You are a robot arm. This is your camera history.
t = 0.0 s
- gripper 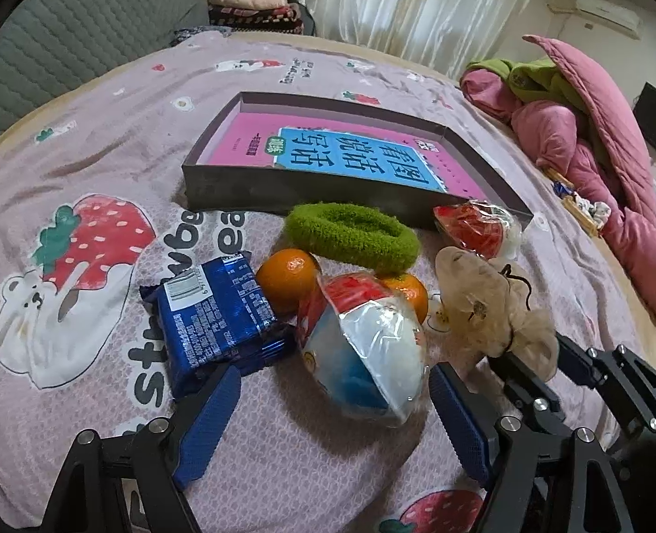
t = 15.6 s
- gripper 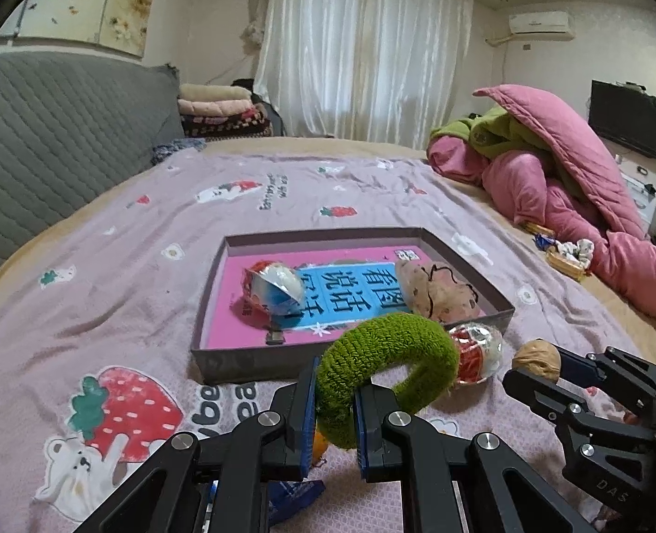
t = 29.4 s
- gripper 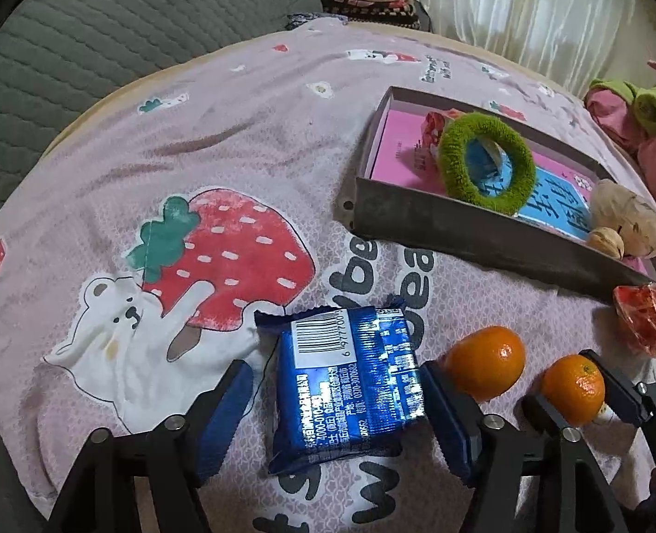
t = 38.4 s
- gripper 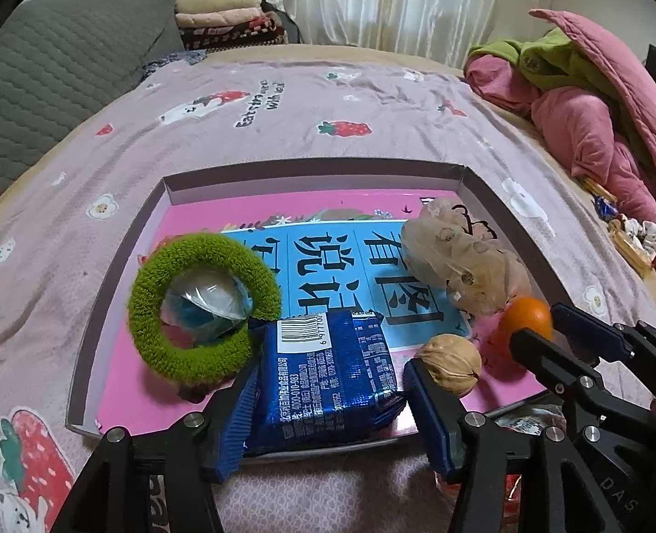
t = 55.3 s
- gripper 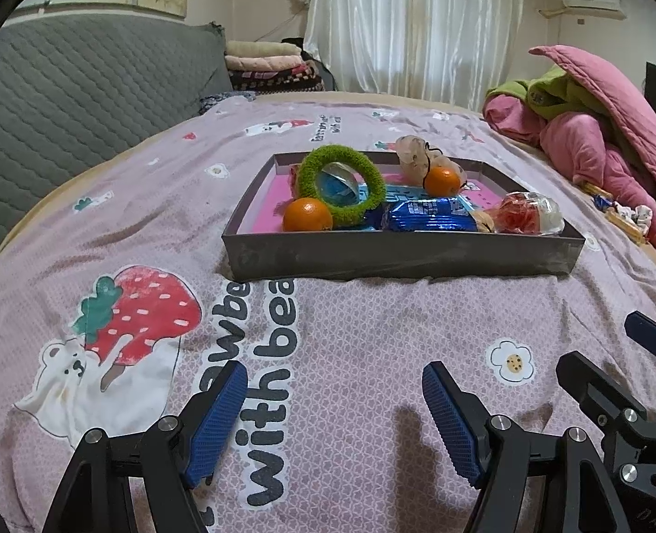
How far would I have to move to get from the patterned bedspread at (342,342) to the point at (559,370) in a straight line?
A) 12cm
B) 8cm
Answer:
A
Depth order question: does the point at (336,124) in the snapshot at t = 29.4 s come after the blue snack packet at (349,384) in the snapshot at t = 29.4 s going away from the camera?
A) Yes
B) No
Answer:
A
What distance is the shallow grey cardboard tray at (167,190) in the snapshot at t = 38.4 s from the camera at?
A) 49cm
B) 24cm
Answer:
B
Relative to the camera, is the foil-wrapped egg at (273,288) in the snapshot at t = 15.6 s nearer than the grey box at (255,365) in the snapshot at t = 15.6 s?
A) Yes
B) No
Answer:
B
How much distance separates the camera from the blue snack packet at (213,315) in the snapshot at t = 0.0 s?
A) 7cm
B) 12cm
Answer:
B
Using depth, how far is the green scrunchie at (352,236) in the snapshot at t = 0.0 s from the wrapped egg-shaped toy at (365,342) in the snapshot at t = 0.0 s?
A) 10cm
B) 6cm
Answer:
B
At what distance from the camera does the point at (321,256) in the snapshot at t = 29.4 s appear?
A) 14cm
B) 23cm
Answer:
A
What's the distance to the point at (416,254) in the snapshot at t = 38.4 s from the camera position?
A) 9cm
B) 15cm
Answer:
B
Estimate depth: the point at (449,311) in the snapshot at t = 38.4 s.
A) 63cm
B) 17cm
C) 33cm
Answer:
B
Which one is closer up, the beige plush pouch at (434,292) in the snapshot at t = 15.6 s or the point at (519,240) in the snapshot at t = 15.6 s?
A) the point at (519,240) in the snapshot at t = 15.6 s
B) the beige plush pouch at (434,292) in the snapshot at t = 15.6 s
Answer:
B
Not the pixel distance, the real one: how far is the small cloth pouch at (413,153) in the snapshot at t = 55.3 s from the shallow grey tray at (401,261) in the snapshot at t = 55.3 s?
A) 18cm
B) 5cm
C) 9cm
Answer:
A
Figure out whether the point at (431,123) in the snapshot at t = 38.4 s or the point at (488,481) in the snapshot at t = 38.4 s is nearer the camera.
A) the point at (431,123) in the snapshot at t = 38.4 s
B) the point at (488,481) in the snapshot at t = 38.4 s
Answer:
B
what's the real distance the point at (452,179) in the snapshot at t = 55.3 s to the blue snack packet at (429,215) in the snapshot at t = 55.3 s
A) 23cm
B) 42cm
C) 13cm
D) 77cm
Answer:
C
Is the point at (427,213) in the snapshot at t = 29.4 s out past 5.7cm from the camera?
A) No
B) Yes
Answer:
B
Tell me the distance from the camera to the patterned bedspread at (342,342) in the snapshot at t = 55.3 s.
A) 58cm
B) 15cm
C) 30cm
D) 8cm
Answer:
B
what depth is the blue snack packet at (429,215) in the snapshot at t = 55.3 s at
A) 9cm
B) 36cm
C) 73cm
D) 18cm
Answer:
D
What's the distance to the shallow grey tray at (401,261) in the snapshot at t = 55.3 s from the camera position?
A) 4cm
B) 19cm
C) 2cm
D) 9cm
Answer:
B
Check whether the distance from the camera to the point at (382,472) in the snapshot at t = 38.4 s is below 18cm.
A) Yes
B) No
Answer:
A
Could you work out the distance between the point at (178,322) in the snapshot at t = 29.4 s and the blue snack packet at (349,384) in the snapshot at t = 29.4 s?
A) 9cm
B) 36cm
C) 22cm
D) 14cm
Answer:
A
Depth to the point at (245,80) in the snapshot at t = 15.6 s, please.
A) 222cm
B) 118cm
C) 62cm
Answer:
A
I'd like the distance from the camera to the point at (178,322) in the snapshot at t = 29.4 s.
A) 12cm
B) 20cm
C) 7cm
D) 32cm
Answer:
A
